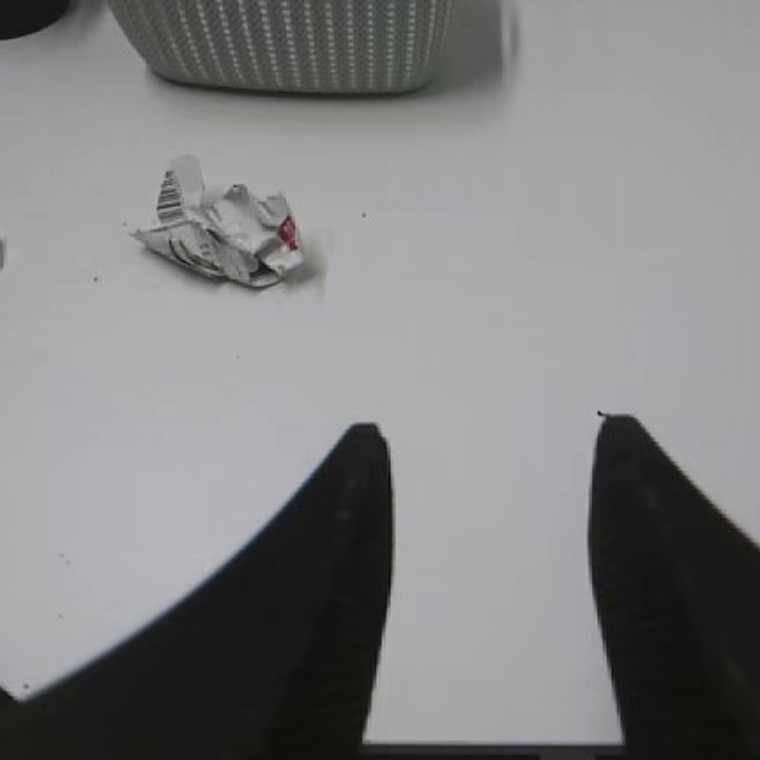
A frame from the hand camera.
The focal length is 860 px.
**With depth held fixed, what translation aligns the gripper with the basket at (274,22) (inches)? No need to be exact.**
left 4 and up 1

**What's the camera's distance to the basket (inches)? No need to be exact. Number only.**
18

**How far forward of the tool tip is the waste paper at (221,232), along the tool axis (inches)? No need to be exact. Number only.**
12

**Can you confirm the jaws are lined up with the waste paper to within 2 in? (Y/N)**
N

